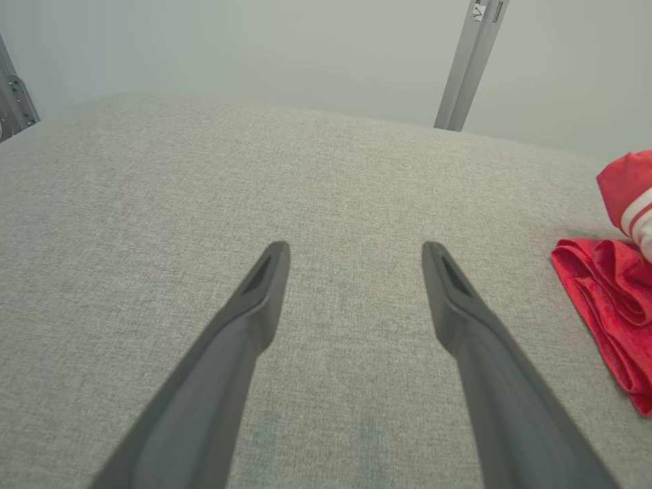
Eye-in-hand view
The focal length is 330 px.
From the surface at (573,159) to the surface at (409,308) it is 33.1 cm.
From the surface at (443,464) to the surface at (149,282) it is 17.7 cm.
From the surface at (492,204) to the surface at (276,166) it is 18.8 cm.
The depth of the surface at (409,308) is 19.5 cm.
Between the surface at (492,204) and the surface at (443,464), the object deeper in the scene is the surface at (492,204).
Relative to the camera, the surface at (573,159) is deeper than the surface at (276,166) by 8.1 cm.
